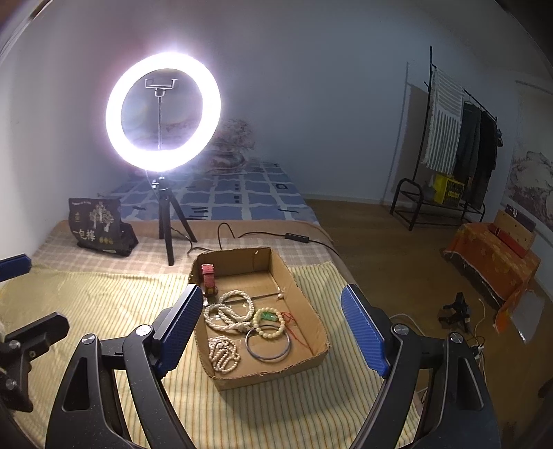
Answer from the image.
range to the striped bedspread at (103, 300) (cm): 31.7
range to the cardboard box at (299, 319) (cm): 33.9
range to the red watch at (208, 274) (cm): 35.7
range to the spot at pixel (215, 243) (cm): 55.3
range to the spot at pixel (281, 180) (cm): 120.8
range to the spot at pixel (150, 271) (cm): 42.2
